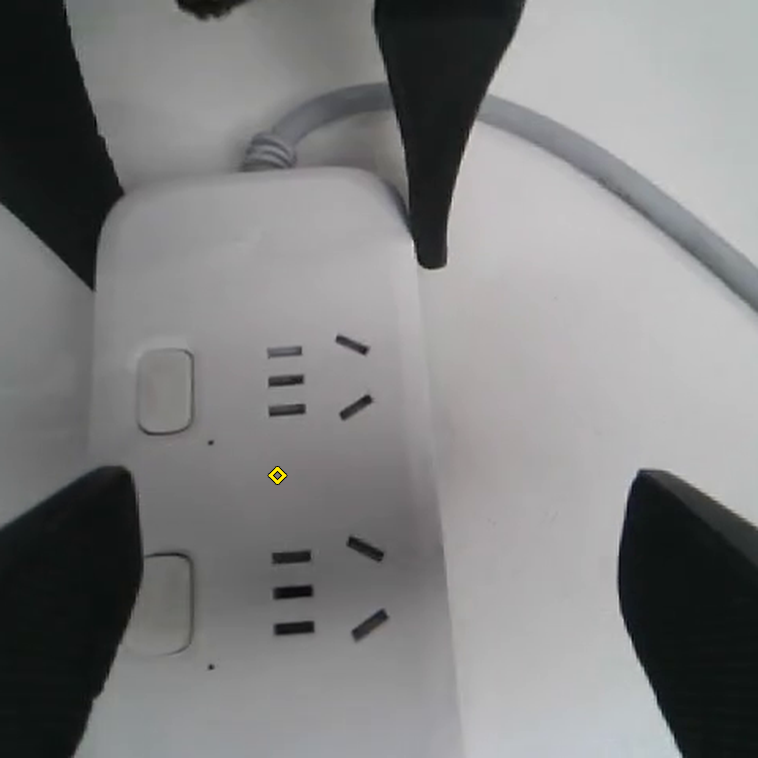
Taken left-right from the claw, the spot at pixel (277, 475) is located 1.9 cm left.
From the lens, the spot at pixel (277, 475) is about 15.3 cm away.
